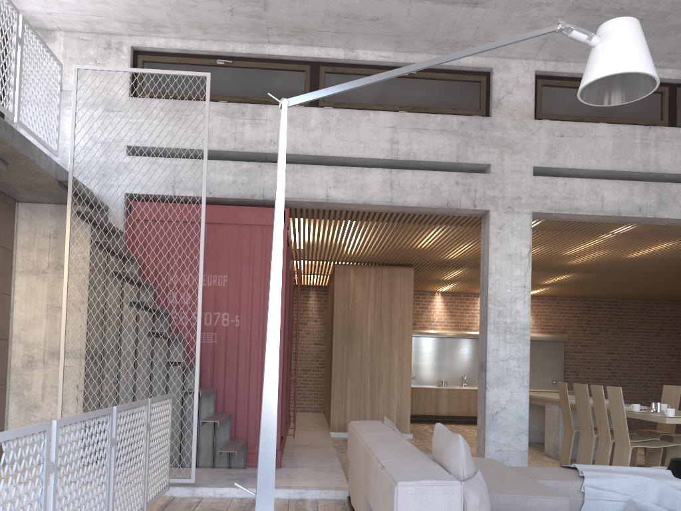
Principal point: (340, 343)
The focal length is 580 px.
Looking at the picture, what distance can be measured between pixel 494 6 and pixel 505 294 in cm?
309

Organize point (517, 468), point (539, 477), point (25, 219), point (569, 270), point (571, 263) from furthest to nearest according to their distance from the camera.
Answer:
point (569, 270) → point (571, 263) → point (25, 219) → point (517, 468) → point (539, 477)

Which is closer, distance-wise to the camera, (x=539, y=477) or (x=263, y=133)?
(x=539, y=477)

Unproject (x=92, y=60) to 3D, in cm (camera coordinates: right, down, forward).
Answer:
(-290, -329, 680)

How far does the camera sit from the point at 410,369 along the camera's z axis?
10841mm

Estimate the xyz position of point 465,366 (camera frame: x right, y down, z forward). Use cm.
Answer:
(310, 57, 1451)

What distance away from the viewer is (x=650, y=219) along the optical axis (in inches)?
286

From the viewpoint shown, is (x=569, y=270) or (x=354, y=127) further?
(x=569, y=270)

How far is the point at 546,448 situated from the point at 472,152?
4813 millimetres

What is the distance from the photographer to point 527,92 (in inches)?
280

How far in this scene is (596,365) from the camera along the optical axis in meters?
15.2

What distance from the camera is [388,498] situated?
2.98m

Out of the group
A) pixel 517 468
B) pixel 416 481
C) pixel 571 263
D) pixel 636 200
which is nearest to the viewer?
pixel 416 481

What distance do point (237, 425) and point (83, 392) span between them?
1.78 m

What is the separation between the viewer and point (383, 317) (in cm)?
1084

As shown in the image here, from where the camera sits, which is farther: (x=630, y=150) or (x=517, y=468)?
(x=630, y=150)

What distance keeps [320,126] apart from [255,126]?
0.78 metres

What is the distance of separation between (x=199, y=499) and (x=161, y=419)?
35.5 inches

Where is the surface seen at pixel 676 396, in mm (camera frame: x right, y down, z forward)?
(4676, 745, 8127)

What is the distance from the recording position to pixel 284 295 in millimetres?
6944

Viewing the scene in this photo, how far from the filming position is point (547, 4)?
6.04m

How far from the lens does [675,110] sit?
24.0 ft

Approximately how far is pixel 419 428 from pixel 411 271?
365cm
